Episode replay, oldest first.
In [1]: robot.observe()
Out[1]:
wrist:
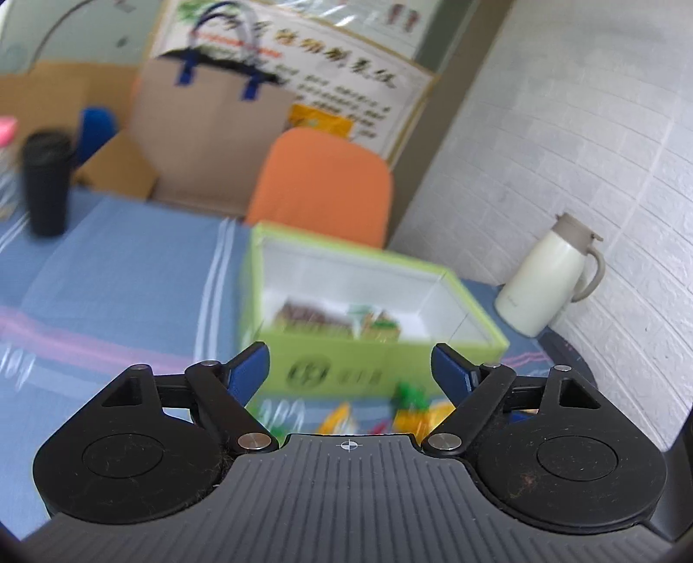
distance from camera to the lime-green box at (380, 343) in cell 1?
The lime-green box at (380, 343) in cell 1 sits 263mm from the camera.
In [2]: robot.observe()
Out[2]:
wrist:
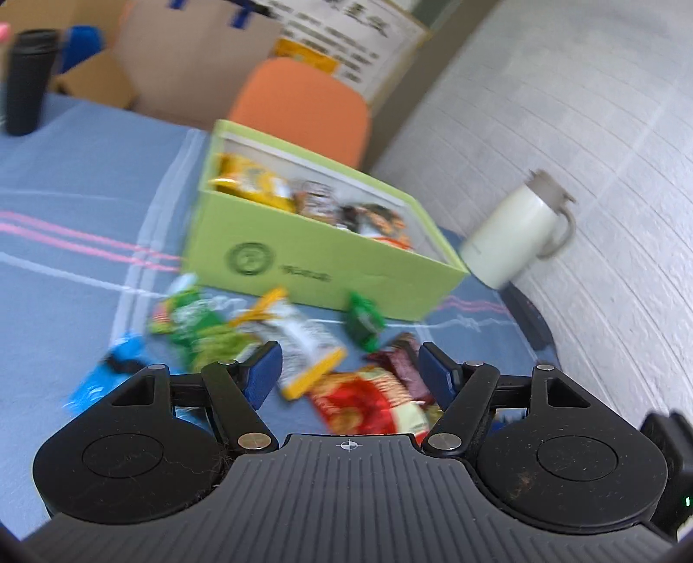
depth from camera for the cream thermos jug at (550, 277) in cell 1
Along the camera's viewing axis, the cream thermos jug at (550, 277) in cell 1 is 552mm out.
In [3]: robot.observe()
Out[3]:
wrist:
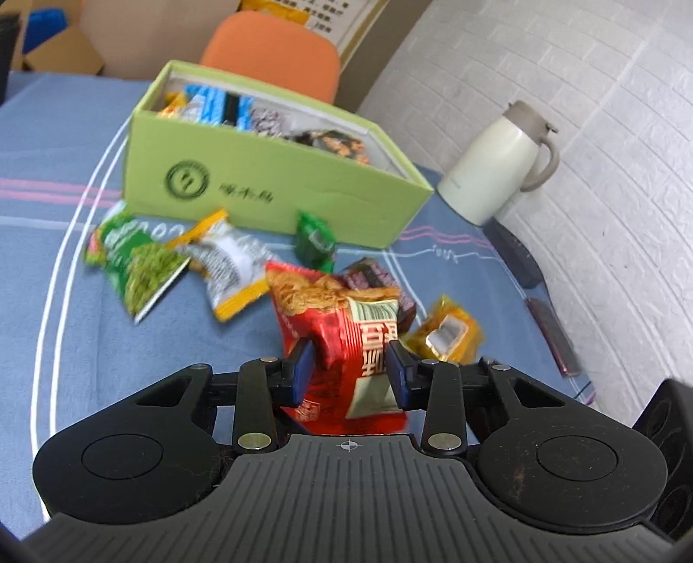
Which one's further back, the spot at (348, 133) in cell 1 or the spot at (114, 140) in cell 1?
Between the spot at (348, 133) in cell 1 and the spot at (114, 140) in cell 1, the object deeper in the scene is the spot at (348, 133) in cell 1.
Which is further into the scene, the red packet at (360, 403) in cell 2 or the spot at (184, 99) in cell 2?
Checking the red packet at (360, 403) in cell 2 against the spot at (184, 99) in cell 2, the farther from the camera turns out to be the spot at (184, 99) in cell 2.
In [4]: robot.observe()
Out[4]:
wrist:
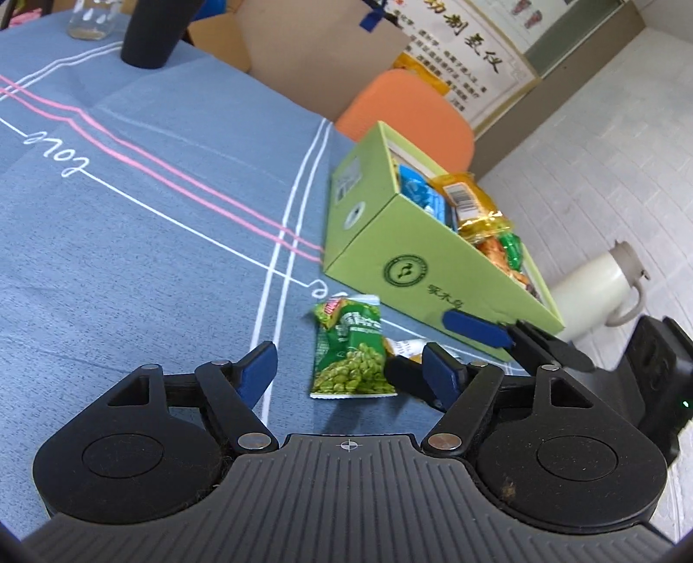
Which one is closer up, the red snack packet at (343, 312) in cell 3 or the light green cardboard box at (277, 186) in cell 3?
The red snack packet at (343, 312) in cell 3 and the light green cardboard box at (277, 186) in cell 3 differ in depth, and the closer of them is the red snack packet.
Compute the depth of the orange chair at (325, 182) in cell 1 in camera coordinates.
The distance from the camera to the orange chair at (325, 182) in cell 1 is 772mm.
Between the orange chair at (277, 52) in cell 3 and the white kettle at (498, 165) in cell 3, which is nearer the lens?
Of the white kettle at (498, 165) in cell 3 and the orange chair at (277, 52) in cell 3, the one in front from the camera's view is the white kettle.
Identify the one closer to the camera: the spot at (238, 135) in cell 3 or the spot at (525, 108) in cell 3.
Depth-wise, of the spot at (238, 135) in cell 3 and the spot at (525, 108) in cell 3, the nearer is the spot at (238, 135) in cell 3.
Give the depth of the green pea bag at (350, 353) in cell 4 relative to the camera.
The camera is separated from the green pea bag at (350, 353) in cell 4 by 185mm.
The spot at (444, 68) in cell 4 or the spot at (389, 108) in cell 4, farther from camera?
From the camera's viewpoint, the farther of the spot at (444, 68) in cell 4 and the spot at (389, 108) in cell 4 is the spot at (444, 68) in cell 4.
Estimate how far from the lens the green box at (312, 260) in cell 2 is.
The range from the camera to the green box at (312, 260) in cell 2 is 268mm.
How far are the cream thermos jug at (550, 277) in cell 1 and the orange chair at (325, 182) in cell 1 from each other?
The vector from the cream thermos jug at (550, 277) in cell 1 to the orange chair at (325, 182) in cell 1 has a length of 559mm.
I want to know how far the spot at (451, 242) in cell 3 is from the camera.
The z-distance from the camera to the spot at (451, 242) in cell 3 is 488mm.
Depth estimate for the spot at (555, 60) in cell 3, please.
Measured from the camera, the spot at (555, 60) in cell 3 is 514mm away.
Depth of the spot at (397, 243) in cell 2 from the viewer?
The distance between the lens and the spot at (397, 243) in cell 2 is 359mm.
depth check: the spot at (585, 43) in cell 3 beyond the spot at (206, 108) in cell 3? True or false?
True
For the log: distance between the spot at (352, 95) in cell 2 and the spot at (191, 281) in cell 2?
The direct distance between the spot at (352, 95) in cell 2 and the spot at (191, 281) in cell 2 works out to 719mm.
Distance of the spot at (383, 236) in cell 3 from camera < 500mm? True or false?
True
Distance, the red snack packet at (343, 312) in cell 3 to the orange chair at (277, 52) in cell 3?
The direct distance between the red snack packet at (343, 312) in cell 3 and the orange chair at (277, 52) in cell 3 works out to 741mm.
